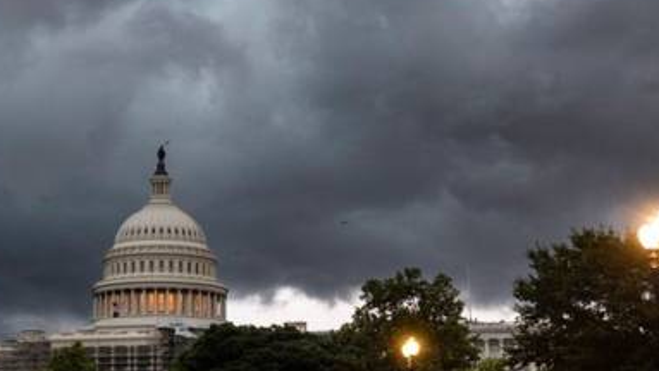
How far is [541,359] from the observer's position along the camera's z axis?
42971 mm

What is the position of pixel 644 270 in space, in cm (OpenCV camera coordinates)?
(1125, 307, 4036)

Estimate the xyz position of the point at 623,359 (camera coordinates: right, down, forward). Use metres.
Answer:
(10.51, 6.28, 40.20)

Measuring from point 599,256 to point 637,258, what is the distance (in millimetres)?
1459

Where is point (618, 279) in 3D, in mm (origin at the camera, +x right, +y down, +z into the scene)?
(10541, 3451, 41099)

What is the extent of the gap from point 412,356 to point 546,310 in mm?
10302

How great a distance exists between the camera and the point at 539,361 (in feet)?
141

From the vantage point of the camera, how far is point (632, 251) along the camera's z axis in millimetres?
40940

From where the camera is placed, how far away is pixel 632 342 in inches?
1572

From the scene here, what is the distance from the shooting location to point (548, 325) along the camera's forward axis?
43148mm

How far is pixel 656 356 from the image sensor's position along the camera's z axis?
128ft

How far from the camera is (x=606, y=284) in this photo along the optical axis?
41213mm

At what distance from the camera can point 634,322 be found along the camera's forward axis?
40.0 metres

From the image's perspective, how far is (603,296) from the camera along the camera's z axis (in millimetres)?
41225

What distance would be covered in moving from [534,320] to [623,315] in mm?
3989
